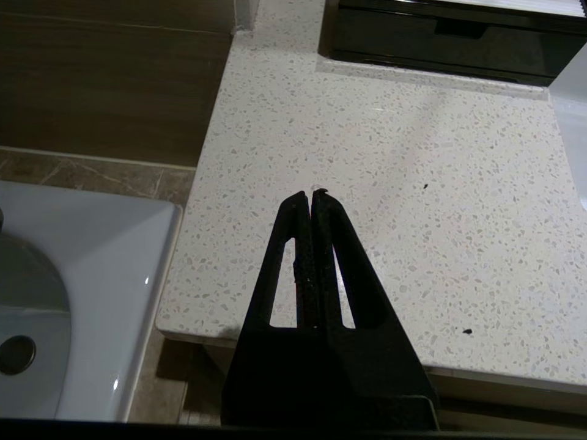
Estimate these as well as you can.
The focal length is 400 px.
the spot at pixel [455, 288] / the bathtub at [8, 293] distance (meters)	0.629
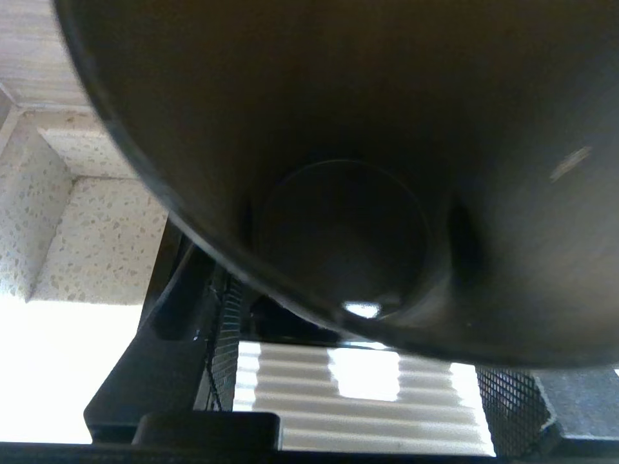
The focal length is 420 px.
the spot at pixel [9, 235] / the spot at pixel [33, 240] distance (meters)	0.016
